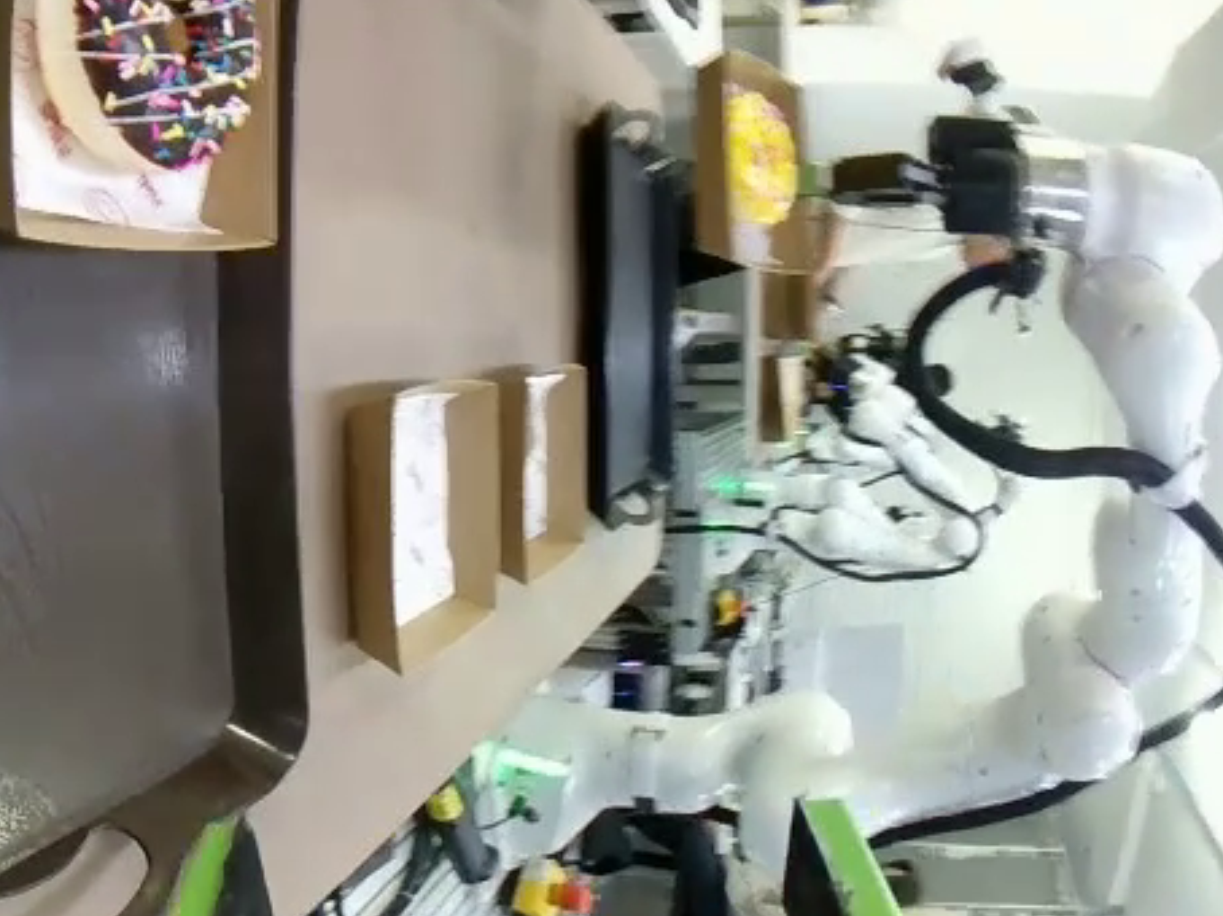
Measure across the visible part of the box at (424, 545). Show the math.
True size ~ 15.5 cm
Edges: (422, 387), (427, 661)
Size in the image = sqrt((427 - 422)**2 + (661 - 387)**2) = 274 px
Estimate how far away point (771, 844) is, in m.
0.99
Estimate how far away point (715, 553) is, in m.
2.88
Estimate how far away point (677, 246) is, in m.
1.12
